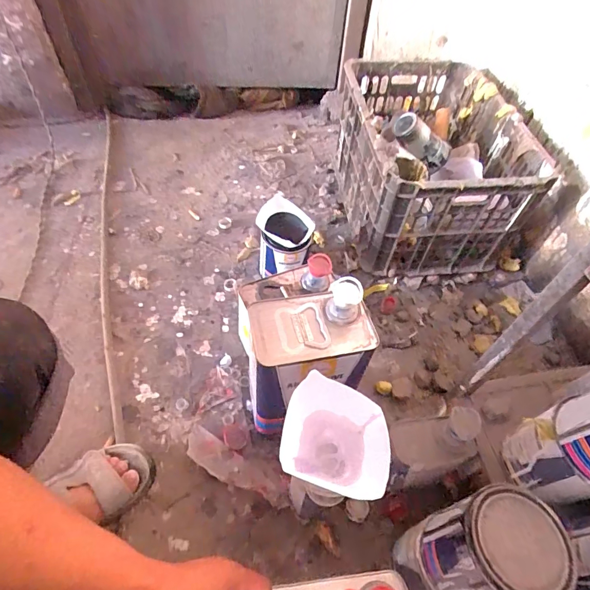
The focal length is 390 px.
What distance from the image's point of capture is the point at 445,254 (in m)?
0.870

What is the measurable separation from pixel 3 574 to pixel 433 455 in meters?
0.456

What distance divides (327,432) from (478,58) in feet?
4.467

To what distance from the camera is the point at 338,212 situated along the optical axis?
3.538 ft

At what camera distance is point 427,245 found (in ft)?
2.760

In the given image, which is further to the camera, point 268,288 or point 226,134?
point 226,134

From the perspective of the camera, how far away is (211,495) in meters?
0.631

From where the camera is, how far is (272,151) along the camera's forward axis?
1.221 m

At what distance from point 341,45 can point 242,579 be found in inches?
57.58

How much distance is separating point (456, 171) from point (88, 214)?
0.899 metres

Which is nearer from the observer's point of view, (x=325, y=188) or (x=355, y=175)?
(x=355, y=175)

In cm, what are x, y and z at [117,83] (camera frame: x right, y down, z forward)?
(-56.0, -67.1, 123.0)

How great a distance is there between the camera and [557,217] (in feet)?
2.791

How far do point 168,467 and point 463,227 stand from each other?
727 mm

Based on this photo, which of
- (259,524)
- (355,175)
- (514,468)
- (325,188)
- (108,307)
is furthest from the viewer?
(325,188)

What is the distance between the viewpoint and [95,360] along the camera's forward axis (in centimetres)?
75.6

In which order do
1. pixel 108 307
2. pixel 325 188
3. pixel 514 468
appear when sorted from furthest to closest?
pixel 325 188 → pixel 108 307 → pixel 514 468

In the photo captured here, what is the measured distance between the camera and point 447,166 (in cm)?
89.1

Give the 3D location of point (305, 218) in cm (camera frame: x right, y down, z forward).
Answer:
(2.1, -16.4, 83.0)

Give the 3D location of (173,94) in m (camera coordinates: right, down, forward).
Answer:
(-0.372, -0.617, 1.195)

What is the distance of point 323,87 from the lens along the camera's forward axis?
1.348m

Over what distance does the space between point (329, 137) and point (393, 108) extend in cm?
29.2

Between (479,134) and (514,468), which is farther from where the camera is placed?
(479,134)
